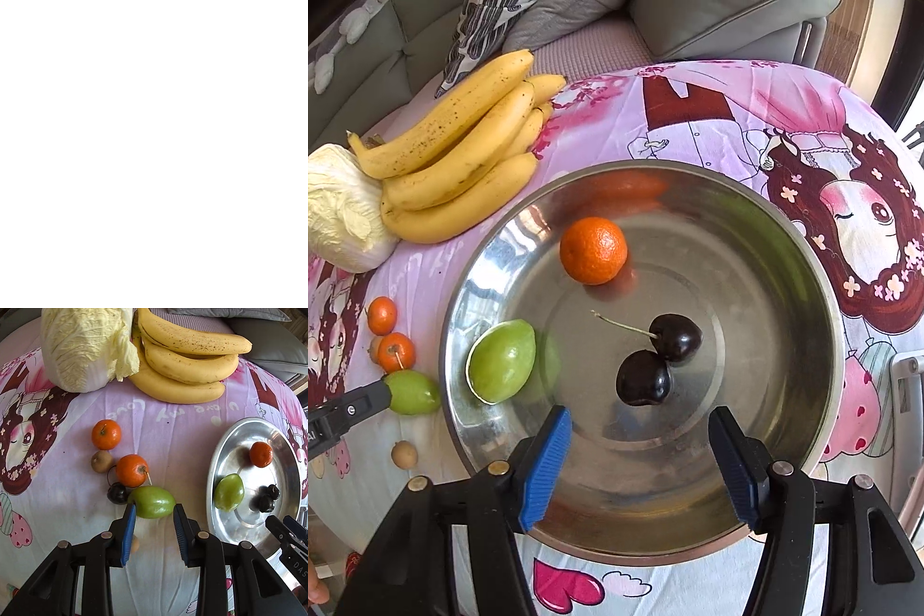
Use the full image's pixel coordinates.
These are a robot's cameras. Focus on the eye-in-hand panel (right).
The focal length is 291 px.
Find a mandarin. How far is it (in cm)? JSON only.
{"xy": [592, 249], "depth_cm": 15.1}
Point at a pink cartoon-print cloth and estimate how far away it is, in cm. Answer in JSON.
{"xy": [727, 110], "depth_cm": 20.3}
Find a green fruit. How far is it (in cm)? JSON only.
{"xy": [501, 360], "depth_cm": 15.0}
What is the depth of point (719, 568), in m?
0.13
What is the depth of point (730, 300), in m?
0.17
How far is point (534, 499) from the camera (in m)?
0.07
